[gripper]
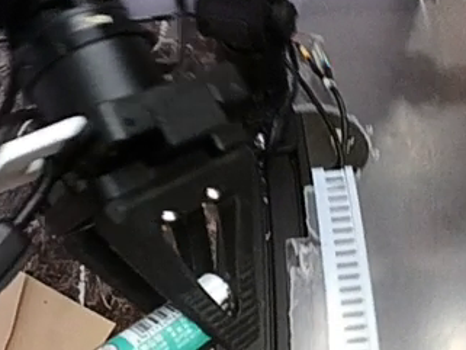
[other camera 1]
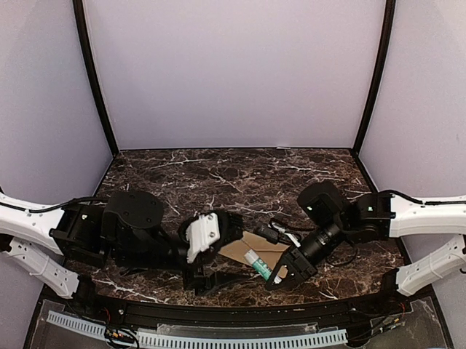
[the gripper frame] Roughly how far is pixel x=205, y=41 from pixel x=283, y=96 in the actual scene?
15.2 centimeters.
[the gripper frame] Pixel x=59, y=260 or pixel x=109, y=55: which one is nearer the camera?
Pixel x=109, y=55.
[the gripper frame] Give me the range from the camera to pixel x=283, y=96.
49.7 centimeters.
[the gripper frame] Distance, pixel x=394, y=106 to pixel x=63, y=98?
40.4 centimeters.
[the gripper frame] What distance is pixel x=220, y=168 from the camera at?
18.8 centimeters.
